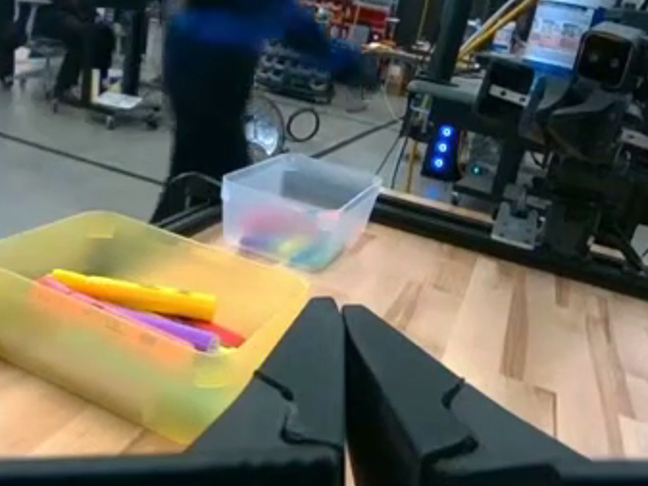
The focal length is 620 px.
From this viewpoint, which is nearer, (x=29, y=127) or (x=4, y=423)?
(x=4, y=423)

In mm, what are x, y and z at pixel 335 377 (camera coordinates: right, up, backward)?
(1, -16, -76)

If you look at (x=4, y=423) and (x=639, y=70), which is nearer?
(x=4, y=423)

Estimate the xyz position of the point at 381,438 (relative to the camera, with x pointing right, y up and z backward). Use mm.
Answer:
(7, -24, -76)

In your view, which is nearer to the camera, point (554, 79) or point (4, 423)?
point (4, 423)

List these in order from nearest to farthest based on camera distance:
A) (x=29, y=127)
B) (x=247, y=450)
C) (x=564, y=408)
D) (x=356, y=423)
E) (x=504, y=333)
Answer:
(x=247, y=450) < (x=356, y=423) < (x=564, y=408) < (x=504, y=333) < (x=29, y=127)

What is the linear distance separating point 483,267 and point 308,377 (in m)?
0.49

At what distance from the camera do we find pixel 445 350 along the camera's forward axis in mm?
420

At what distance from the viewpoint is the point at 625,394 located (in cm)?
41.1

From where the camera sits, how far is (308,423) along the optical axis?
65mm

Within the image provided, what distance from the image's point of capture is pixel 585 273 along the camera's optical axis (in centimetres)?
57.6

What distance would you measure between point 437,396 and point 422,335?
1.202 ft

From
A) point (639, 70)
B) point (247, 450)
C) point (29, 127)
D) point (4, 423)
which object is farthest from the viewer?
point (29, 127)

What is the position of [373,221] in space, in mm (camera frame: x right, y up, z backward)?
(47, 21, -603)

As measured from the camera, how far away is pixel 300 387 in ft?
0.24

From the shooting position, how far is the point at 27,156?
2.62 meters

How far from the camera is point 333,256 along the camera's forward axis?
50.7 centimetres

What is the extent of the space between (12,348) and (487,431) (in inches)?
12.68

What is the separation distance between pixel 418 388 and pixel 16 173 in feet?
8.93

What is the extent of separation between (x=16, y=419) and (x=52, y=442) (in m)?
0.03

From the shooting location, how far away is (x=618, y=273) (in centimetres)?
58.0

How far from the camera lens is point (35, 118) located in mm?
3052

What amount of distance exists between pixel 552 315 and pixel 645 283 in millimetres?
140
